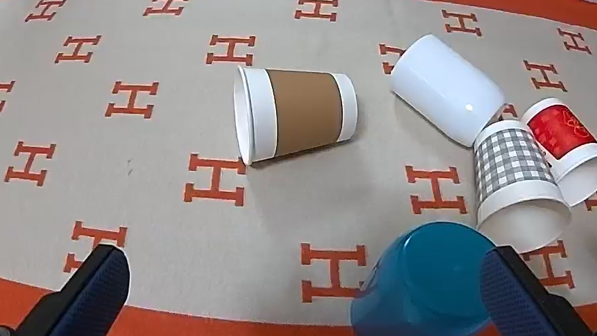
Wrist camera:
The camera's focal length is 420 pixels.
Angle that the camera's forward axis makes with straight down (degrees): 33
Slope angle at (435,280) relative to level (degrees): 4
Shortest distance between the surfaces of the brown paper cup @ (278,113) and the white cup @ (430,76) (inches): 2.0
